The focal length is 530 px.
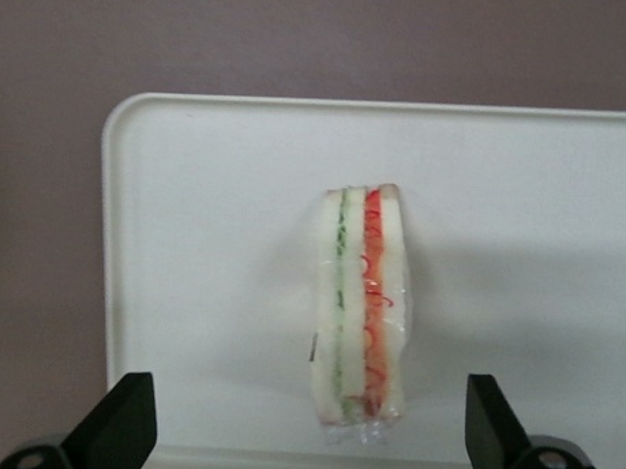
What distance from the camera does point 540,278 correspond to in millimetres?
341

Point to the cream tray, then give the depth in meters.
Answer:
(569,218), 0.332 meters

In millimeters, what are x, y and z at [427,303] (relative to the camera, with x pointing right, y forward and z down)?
(77, 353, 46)

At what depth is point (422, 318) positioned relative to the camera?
0.35 m

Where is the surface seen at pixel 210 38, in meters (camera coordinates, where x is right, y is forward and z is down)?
(-0.066, 0.342, -0.127)

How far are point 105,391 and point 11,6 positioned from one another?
10.61 inches

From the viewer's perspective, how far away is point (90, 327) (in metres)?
0.39

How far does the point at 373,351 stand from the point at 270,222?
117 mm

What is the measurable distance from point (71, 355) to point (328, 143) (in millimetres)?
236

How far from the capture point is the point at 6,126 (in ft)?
1.21

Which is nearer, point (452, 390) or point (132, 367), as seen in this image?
point (452, 390)

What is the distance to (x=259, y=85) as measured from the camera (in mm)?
343

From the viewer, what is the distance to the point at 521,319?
347 mm

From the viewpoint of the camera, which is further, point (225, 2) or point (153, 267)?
point (153, 267)

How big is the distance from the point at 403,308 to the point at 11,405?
0.30m

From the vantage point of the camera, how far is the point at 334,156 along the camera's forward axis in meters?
0.34

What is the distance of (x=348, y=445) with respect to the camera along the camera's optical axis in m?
0.38

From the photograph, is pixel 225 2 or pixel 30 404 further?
pixel 30 404
